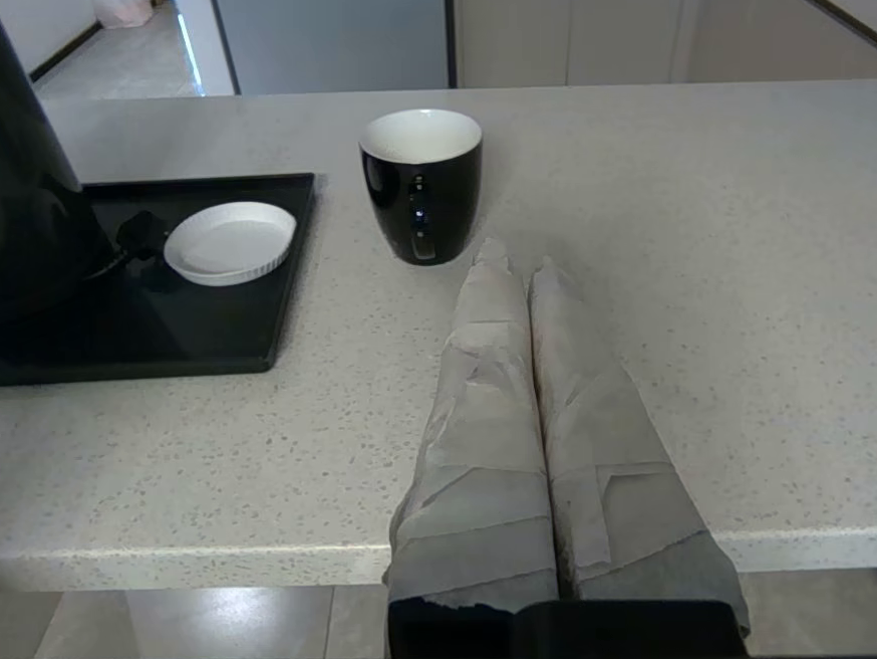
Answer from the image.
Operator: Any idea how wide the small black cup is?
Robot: Probably around 7.8 centimeters.
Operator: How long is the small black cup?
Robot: It's about 12.2 centimeters long.
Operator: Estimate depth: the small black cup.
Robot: It's roughly 50.2 centimeters from the lens.
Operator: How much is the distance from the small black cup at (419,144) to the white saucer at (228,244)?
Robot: About 17.4 centimeters apart.
